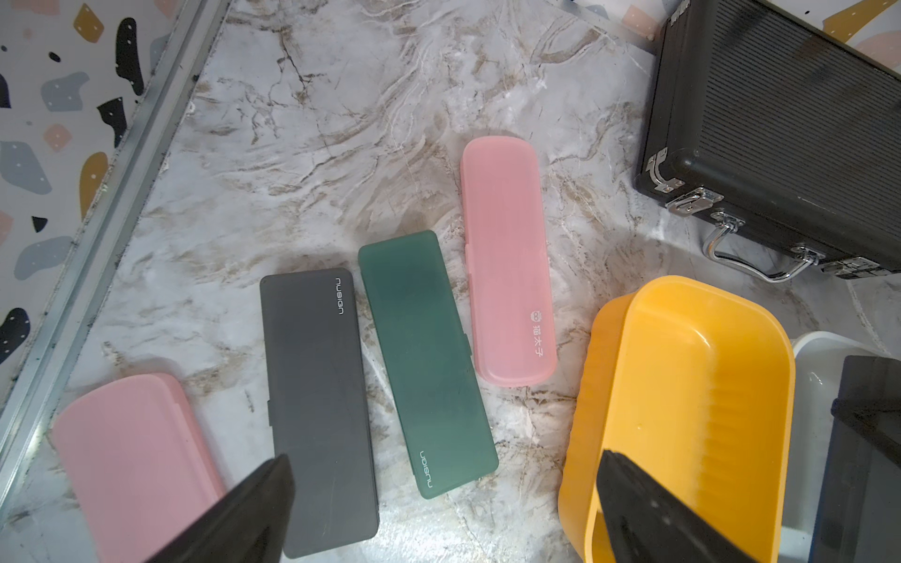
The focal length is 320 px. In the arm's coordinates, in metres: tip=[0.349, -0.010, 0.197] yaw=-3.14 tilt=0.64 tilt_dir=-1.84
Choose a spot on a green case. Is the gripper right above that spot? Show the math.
Green case: pixel (423, 341)
Spot straight below the gripper: (406, 392)
Error right in the picture ≈ 0.014 m
Error up in the picture ≈ 0.038 m
Picture right, in the arm's axes = (cos(yaw), sin(yaw)) = (cos(-3.14), sin(-3.14)) = (-1.000, -0.002)
Picture up, in the arm's axes = (-sin(yaw), cos(yaw)) = (0.002, -1.000)
Move = error right × picture right + error up × picture up = 0.014 × (-1.000, -0.002) + 0.038 × (0.002, -1.000) = (-0.014, -0.038) m
Goal = tip + move = (0.349, -0.010) + (-0.014, -0.038) = (0.335, -0.048) m
Length of the move = √((-0.014)² + (-0.038)²) = 0.040 m
Lined up (within 0.02 m)? 0.040 ≥ 0.02, so no
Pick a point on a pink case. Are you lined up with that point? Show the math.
Pink case: pixel (514, 343)
Spot straight below the gripper: (406, 392)
Error right in the picture ≈ 0.097 m
Error up in the picture ≈ 0.037 m
Picture right, in the arm's axes = (cos(yaw), sin(yaw)) = (cos(-3.14), sin(-3.14)) = (-1.000, -0.002)
Picture up, in the arm's axes = (-sin(yaw), cos(yaw)) = (0.002, -1.000)
Move = error right × picture right + error up × picture up = 0.097 × (-1.000, -0.002) + 0.037 × (0.002, -1.000) = (-0.097, -0.037) m
Goal = tip + move = (0.349, -0.010) + (-0.097, -0.037) = (0.252, -0.047) m
Length of the move = √((-0.097)² + (-0.037)²) = 0.104 m
Lined up (within 0.02 m)? 0.104 ≥ 0.02, so no
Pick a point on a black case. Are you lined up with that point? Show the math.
Black case: pixel (311, 333)
Spot straight below the gripper: (406, 392)
Error right in the picture ≈ -0.073 m
Error up in the picture ≈ 0.044 m
Picture right, in the arm's axes = (cos(yaw), sin(yaw)) = (cos(-3.14), sin(-3.14)) = (-1.000, -0.002)
Picture up, in the arm's axes = (-sin(yaw), cos(yaw)) = (0.002, -1.000)
Move = error right × picture right + error up × picture up = -0.073 × (-1.000, -0.002) + 0.044 × (0.002, -1.000) = (0.073, -0.044) m
Goal = tip + move = (0.349, -0.010) + (0.073, -0.044) = (0.422, -0.054) m
Length of the move = √(0.073² + (-0.044)²) = 0.085 m
Lined up (within 0.02 m)? 0.085 ≥ 0.02, so no
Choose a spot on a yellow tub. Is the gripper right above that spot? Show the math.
Yellow tub: pixel (686, 393)
Spot straight below the gripper: (406, 392)
Error right in the picture ≈ 0.285 m
Error up in the picture ≈ -0.011 m
Picture right, in the arm's axes = (cos(yaw), sin(yaw)) = (cos(-3.14), sin(-3.14)) = (-1.000, -0.002)
Picture up, in the arm's axes = (-sin(yaw), cos(yaw)) = (0.002, -1.000)
Move = error right × picture right + error up × picture up = 0.285 × (-1.000, -0.002) + (-0.011) × (0.002, -1.000) = (-0.285, 0.010) m
Goal = tip + move = (0.349, -0.010) + (-0.285, 0.010) = (0.064, 0.000) m
Length of the move = √((-0.285)² + 0.010²) = 0.285 m
Lined up (within 0.02 m)? 0.285 ≥ 0.02, so no
